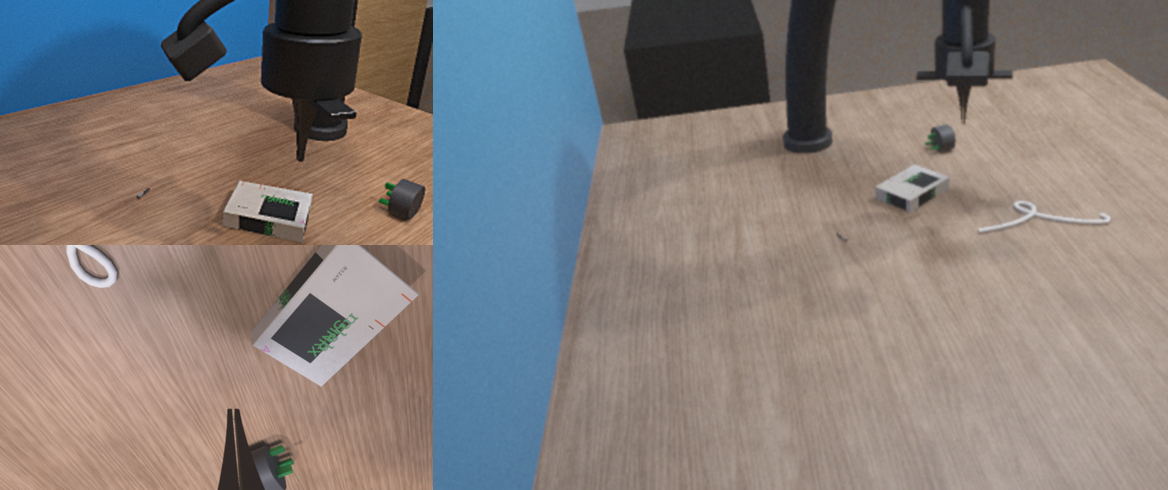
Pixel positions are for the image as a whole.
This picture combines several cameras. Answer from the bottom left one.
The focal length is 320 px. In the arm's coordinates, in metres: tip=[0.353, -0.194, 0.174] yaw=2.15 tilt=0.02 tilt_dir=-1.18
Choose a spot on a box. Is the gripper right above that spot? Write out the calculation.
Box: at (331, 311)
Going straight down, the gripper lands at: (226, 305)
Gap right in the picture ≈ 0.073 m
Gap up in the picture ≈ 0.005 m
Picture right, in the arm's axes = (cos(yaw), sin(yaw)) = (cos(2.15), sin(2.15)) = (-0.547, 0.837)
Picture up, in the arm's axes = (-sin(yaw), cos(yaw)) = (-0.837, -0.547)
Move = gap right * picture right + gap up * picture up = 0.073 * (-0.547, 0.837) + 0.005 * (-0.837, -0.547) = (-0.044, 0.058) m
Goal = tip + move = (0.353, -0.194) + (-0.044, 0.058) = (0.309, -0.136) m
Length of the move = sqrt((-0.044)^2 + 0.058^2) = 0.073 m
Lined up (within 0.02 m)? 0.073 >= 0.02, so no
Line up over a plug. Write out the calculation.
Plug: at (271, 467)
Going straight down, the gripper lands at: (226, 305)
Gap right in the picture ≈ 0.047 m
Gap up in the picture ≈ -0.153 m
Picture right, in the arm's axes = (cos(yaw), sin(yaw)) = (cos(2.15), sin(2.15)) = (-0.547, 0.837)
Picture up, in the arm's axes = (-sin(yaw), cos(yaw)) = (-0.837, -0.547)
Move = gap right * picture right + gap up * picture up = 0.047 * (-0.547, 0.837) + (-0.153) * (-0.837, -0.547) = (0.102, 0.123) m
Goal = tip + move = (0.353, -0.194) + (0.102, 0.123) = (0.455, -0.071) m
Length of the move = sqrt(0.102^2 + 0.123^2) = 0.160 m
Lined up already (within 0.02 m)? 0.160 >= 0.02, so no
